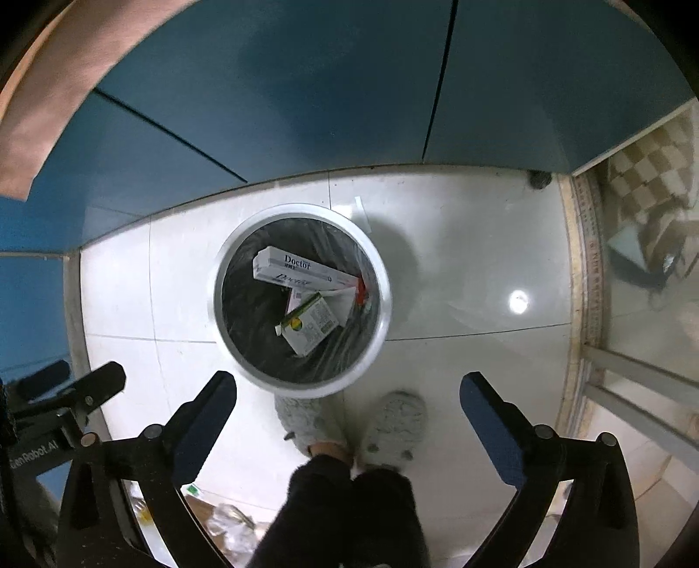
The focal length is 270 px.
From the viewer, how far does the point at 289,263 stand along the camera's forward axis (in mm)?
400

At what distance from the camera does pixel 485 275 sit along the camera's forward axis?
534mm

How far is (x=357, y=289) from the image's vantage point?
48.3 cm

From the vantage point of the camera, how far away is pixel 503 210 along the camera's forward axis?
518 millimetres

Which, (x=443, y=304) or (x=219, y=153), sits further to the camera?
(x=443, y=304)

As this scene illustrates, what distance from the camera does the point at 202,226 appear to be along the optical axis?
1.951ft

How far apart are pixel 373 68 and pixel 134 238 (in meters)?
0.82

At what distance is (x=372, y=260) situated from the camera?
0.29 m

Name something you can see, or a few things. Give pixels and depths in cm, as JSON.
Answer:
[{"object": "long white box", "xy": [302, 271], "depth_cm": 42.4}]

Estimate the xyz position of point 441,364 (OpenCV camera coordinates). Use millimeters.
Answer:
(203, 152, 556)

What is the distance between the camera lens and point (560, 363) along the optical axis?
51.5 cm

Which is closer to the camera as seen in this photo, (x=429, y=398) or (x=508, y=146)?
(x=508, y=146)

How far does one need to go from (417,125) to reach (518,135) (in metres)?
0.17

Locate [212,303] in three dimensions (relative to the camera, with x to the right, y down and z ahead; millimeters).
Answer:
(-185, 11, 335)

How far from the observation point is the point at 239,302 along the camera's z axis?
388mm

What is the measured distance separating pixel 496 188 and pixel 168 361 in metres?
0.97

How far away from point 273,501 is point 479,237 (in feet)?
3.01
